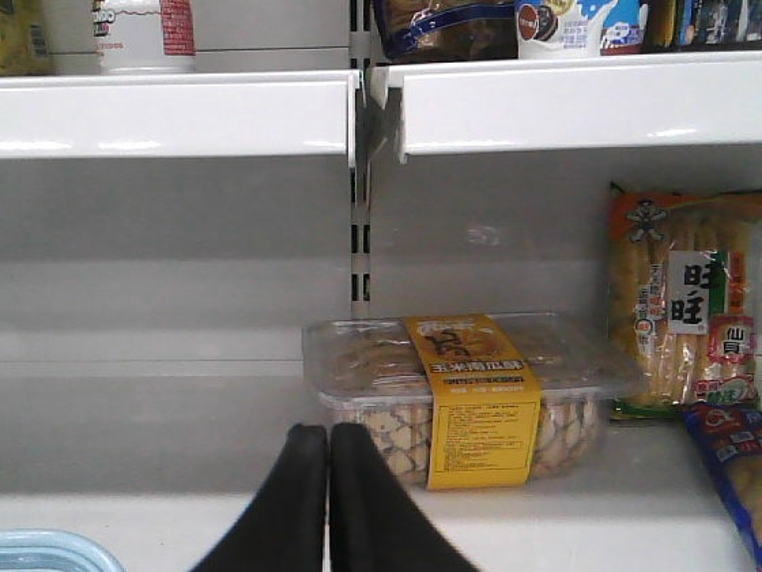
Relative to the basket at <12, 565>, is steering to the left a move toward or away from it?
toward
Bucketing x into two bins where bin 0 is the right half, which does the basket at <12, 565> fall in, column 0 or column 1?
column 1
Would the coke have to move rightward in the picture to reach its centre?
yes
Of the left or right border of the picture, which does the coke sit nearer to?
left
